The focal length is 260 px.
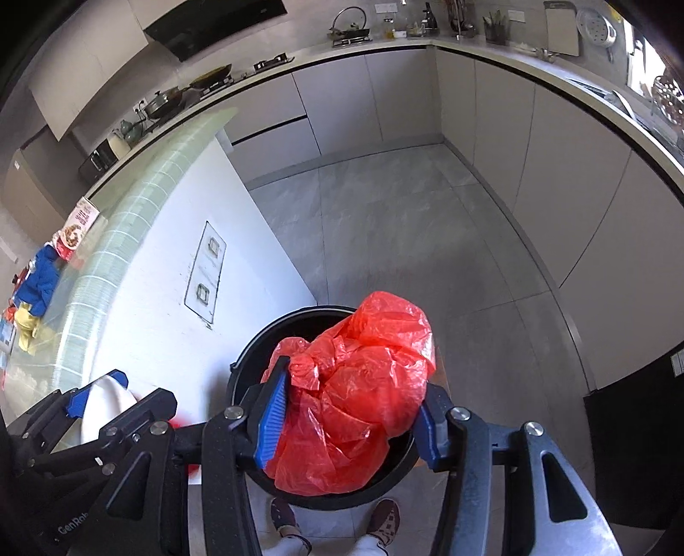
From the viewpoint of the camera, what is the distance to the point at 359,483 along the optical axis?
9.3cm

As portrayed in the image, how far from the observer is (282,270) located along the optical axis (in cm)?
84.2

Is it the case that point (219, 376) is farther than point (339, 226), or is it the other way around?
point (339, 226)

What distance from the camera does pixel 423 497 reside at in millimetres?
644

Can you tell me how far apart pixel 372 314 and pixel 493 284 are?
1.083 metres

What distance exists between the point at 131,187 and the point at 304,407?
0.416 m

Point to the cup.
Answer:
(105,406)

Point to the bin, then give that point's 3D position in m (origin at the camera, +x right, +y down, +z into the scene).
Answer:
[252, 355], at (-0.119, 0.078, 0.322)

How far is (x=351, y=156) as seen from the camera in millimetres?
1670

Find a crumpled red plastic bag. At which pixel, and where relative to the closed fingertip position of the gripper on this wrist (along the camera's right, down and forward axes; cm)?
(355,394), offset (0.3, -0.3, -4.3)

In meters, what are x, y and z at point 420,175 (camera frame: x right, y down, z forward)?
(0.461, -0.729, 1.443)

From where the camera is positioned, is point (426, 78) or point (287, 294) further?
point (426, 78)

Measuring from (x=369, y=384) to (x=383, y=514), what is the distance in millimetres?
871

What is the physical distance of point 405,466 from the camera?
0.691 ft

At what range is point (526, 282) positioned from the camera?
0.948 meters

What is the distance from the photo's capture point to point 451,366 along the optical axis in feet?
2.875

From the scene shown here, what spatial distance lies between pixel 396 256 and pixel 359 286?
0.737ft

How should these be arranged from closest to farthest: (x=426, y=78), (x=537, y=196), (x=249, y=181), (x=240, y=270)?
1. (x=240, y=270)
2. (x=537, y=196)
3. (x=426, y=78)
4. (x=249, y=181)

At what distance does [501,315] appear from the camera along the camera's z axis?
916mm

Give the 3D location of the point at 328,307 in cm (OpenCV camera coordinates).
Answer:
(-1.9, 1.5, 32.5)
